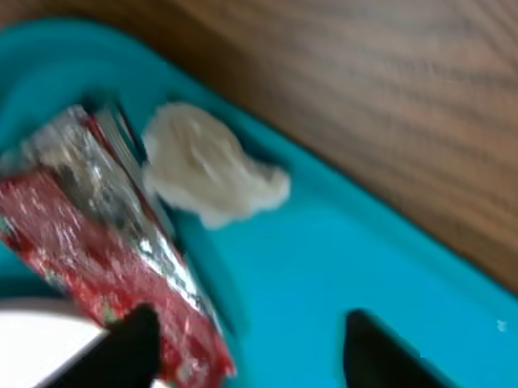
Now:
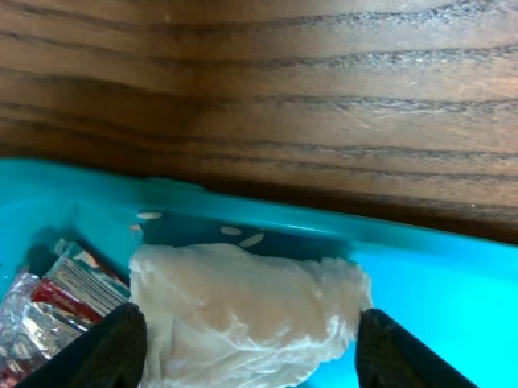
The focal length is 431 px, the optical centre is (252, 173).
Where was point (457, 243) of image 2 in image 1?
[347, 187]
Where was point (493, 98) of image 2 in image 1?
[395, 117]
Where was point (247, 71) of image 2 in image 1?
[271, 43]
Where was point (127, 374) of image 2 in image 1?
on the gripper
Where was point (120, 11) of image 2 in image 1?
out of view
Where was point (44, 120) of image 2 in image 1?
[131, 16]
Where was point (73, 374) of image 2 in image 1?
on the gripper
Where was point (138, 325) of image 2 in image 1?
on the gripper
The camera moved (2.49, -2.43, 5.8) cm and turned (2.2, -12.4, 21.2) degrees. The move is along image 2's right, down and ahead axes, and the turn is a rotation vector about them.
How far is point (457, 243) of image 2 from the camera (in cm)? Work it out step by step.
Same point in image 1: (347, 187)
Lens distortion: small
With the camera's turn undone = (347, 187) rotated by (-2.2, 12.4, -21.2) degrees = (451, 149)
Shift in y = 149 - 243 = -94 px
Pixels from centre = 149 - 173 = -24 px
Depth = (focal length * move down - pixels from centre * move ahead) / shift = (431 * (-2.43) - (-24) * 5.8) / (-94) = (-1047.33 - (-139.2)) / (-94) = -908.13 / (-94) = 9.7 cm
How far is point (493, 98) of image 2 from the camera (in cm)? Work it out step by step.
Same point in image 1: (395, 117)
Lens distortion: small
With the camera's turn undone = (395, 117) rotated by (-2.2, 12.4, -21.2) degrees = (474, 59)
Shift in y = 59 - 98 = -39 px
Pixels from centre = 59 - 173 = -114 px
Depth = (focal length * move down - pixels from centre * move ahead) / shift = (431 * (-2.43) - (-114) * 5.8) / (-39) = (-1047.33 - (-661.2)) / (-39) = -386.13 / (-39) = 9.9 cm
